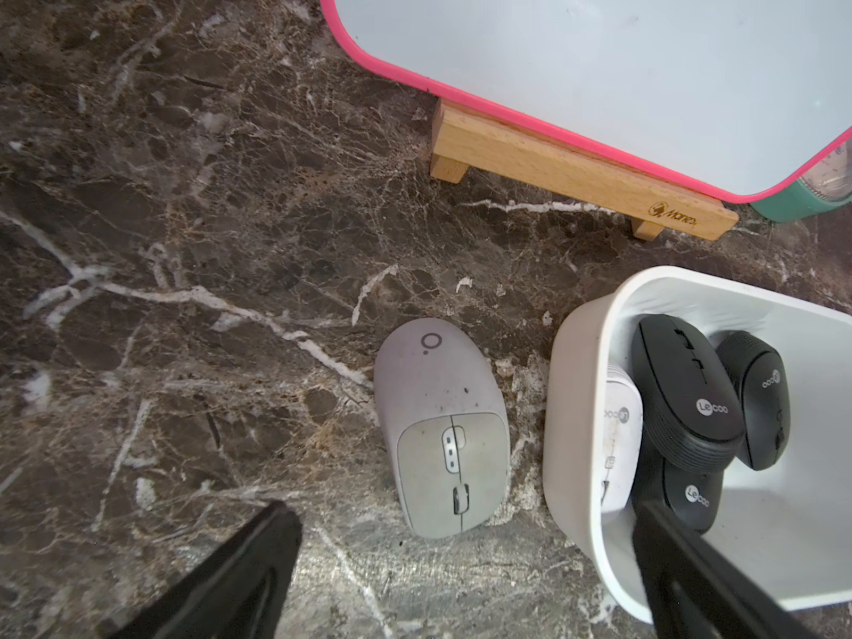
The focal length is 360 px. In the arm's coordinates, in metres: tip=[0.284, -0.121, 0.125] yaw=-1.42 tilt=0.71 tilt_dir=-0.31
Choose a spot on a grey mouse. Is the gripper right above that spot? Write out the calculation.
Grey mouse: at (440, 407)
Where the gripper would land: (407, 459)
Offset right in the picture ≈ 0.014 m
Offset up in the picture ≈ 0.022 m
Picture right, in the arm's axes = (cos(yaw), sin(yaw)) = (cos(-1.42), sin(-1.42)) = (0.150, -0.989)
Picture up, in the arm's axes = (-sin(yaw), cos(yaw)) = (0.989, 0.150)
Move = offset right * picture right + offset up * picture up = 0.014 * (0.150, -0.989) + 0.022 * (0.989, 0.150) = (0.024, -0.011) m
New position = tip + move = (0.284, -0.121) + (0.024, -0.011) = (0.308, -0.132) m
Distance to move = sqrt(0.024^2 + (-0.011)^2) = 0.026 m
Lined up (within 0.02 m)? 0.026 >= 0.02, so no
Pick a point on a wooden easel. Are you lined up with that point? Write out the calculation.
Wooden easel: at (472, 140)
Where the gripper would land: (407, 459)
Offset right in the picture ≈ 0.022 m
Offset up in the picture ≈ 0.137 m
Picture right, in the arm's axes = (cos(yaw), sin(yaw)) = (cos(-1.42), sin(-1.42)) = (0.150, -0.989)
Picture up, in the arm's axes = (-sin(yaw), cos(yaw)) = (0.989, 0.150)
Move = offset right * picture right + offset up * picture up = 0.022 * (0.150, -0.989) + 0.137 * (0.989, 0.150) = (0.139, -0.001) m
New position = tip + move = (0.284, -0.121) + (0.139, -0.001) = (0.423, -0.122) m
Distance to move = sqrt(0.139^2 + (-0.001)^2) = 0.139 m
Lined up (within 0.02 m)? 0.139 >= 0.02, so no
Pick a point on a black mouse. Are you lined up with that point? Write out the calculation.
Black mouse: at (752, 362)
Where the gripper would land: (407, 459)
Offset right in the picture ≈ 0.246 m
Offset up in the picture ≈ 0.043 m
Picture right, in the arm's axes = (cos(yaw), sin(yaw)) = (cos(-1.42), sin(-1.42)) = (0.150, -0.989)
Picture up, in the arm's axes = (-sin(yaw), cos(yaw)) = (0.989, 0.150)
Move = offset right * picture right + offset up * picture up = 0.246 * (0.150, -0.989) + 0.043 * (0.989, 0.150) = (0.079, -0.237) m
New position = tip + move = (0.284, -0.121) + (0.079, -0.237) = (0.363, -0.358) m
Distance to move = sqrt(0.079^2 + (-0.237)^2) = 0.250 m
Lined up (within 0.02 m)? 0.250 >= 0.02, so no
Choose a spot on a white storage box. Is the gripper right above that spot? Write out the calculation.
White storage box: at (802, 529)
Where the gripper would land: (407, 459)
Offset right in the picture ≈ 0.299 m
Offset up in the picture ≈ -0.071 m
Picture right, in the arm's axes = (cos(yaw), sin(yaw)) = (cos(-1.42), sin(-1.42)) = (0.150, -0.989)
Picture up, in the arm's axes = (-sin(yaw), cos(yaw)) = (0.989, 0.150)
Move = offset right * picture right + offset up * picture up = 0.299 * (0.150, -0.989) + (-0.071) * (0.989, 0.150) = (-0.025, -0.306) m
New position = tip + move = (0.284, -0.121) + (-0.025, -0.306) = (0.259, -0.427) m
Distance to move = sqrt((-0.025)^2 + (-0.306)^2) = 0.307 m
Lined up (within 0.02 m)? 0.307 >= 0.02, so no
